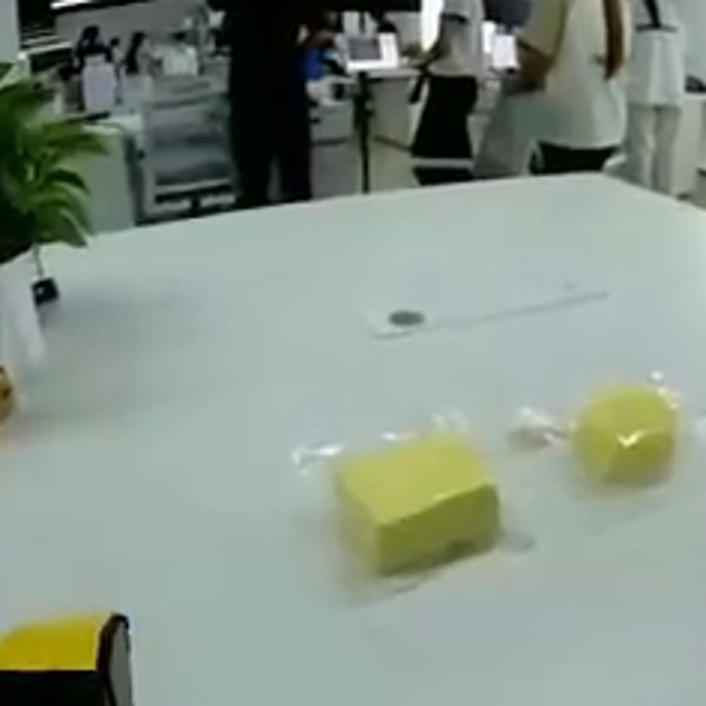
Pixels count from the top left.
Can I get the width of the yellow silicone block at (417, 501)?
1. 9.4 cm 2. 4.9 cm 3. 17.8 cm 4. 33.9 cm

1

